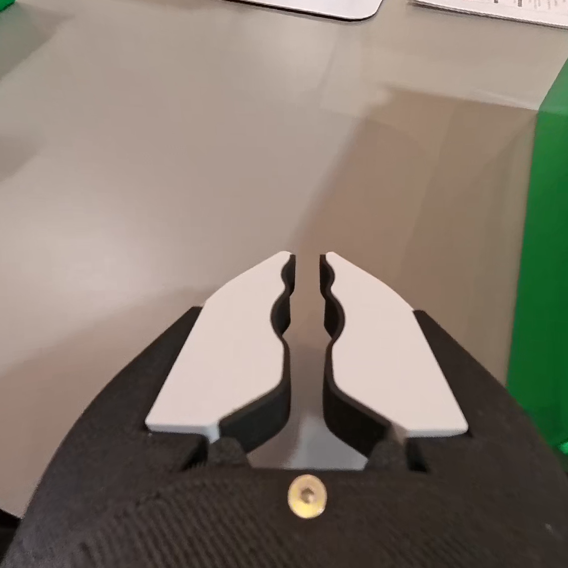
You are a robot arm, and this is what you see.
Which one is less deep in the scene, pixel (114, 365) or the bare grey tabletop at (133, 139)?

pixel (114, 365)

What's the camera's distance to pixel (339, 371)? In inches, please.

3.0 inches

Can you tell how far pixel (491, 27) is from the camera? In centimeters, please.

32.0 centimeters

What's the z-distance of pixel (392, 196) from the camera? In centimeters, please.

22.1 centimeters

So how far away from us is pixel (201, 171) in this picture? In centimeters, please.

24.3 centimeters

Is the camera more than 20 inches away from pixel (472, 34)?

no

